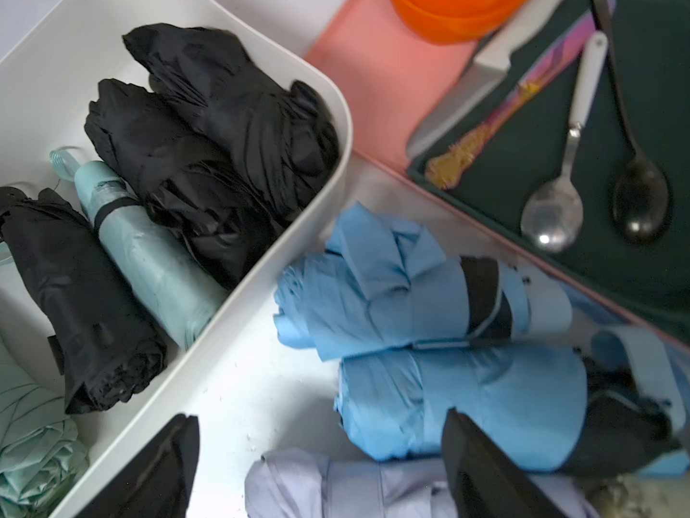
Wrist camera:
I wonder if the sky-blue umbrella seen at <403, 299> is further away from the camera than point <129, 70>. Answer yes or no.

No

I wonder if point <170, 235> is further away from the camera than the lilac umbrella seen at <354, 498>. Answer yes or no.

Yes

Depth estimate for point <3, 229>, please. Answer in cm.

Roughly 20 cm

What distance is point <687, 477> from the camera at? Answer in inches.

Roughly 7 in

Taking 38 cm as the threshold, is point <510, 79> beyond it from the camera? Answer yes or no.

No

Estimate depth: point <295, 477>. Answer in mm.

Roughly 176 mm

